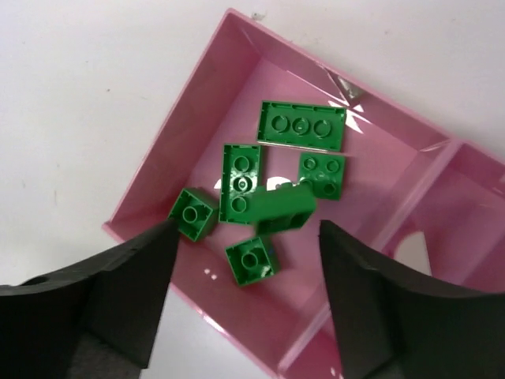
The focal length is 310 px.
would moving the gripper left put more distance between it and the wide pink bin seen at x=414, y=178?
Yes

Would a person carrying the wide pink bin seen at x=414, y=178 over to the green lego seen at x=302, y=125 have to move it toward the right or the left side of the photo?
Left

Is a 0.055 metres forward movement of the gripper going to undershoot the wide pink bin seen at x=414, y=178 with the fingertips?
No

